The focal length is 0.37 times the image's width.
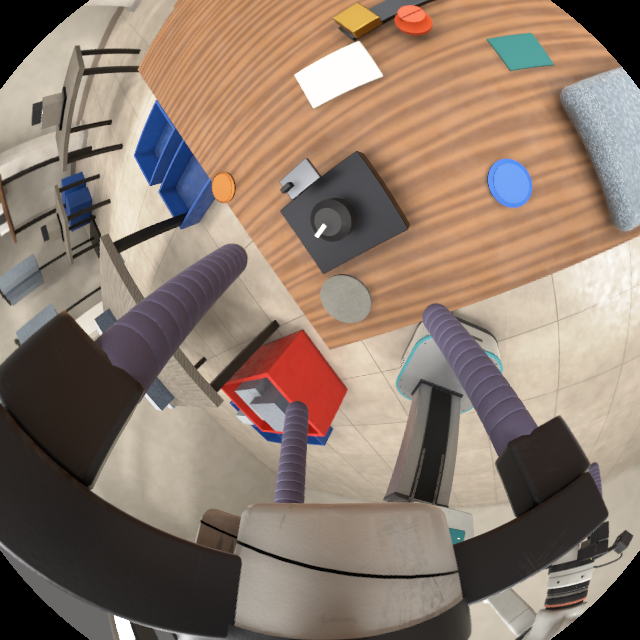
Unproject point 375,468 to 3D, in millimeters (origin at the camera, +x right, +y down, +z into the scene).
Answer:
(692, 1852, 2511)

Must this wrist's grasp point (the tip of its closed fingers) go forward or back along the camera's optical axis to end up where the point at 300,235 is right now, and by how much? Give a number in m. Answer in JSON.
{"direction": "forward", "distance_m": 0.227}

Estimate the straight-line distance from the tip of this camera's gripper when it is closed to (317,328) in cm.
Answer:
37.3

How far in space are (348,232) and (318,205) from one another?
0.179 feet

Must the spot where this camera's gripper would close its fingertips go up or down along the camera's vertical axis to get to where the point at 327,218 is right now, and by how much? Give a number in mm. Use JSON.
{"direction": "up", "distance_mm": 141}

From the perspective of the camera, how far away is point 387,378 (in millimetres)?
1587

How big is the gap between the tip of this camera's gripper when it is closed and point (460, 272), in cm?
29.1

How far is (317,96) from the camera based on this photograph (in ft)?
0.808

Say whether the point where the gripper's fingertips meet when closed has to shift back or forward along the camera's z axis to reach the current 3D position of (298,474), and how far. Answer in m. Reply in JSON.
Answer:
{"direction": "back", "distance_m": 0.025}

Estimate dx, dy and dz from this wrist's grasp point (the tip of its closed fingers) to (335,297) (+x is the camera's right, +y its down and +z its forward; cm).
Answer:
(2.7, -5.0, 30.1)

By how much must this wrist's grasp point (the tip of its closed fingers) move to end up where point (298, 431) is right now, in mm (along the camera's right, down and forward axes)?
(-16, 64, 1)

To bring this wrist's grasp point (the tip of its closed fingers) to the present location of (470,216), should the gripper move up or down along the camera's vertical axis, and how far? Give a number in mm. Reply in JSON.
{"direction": "up", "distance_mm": 155}

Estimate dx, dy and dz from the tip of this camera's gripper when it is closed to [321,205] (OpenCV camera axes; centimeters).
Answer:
(0.0, -15.9, 14.8)

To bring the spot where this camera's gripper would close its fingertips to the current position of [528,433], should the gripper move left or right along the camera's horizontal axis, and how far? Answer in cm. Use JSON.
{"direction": "right", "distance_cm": 6.1}

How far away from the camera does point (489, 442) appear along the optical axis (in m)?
1.492

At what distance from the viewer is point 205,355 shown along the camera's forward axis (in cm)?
269.0

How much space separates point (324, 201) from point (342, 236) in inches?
2.11

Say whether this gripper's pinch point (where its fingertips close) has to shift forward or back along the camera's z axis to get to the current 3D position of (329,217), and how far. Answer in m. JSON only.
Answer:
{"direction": "forward", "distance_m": 0.149}

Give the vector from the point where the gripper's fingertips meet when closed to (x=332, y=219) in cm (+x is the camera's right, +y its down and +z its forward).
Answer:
(1.4, -13.9, 14.9)

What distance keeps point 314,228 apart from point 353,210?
6.0 cm
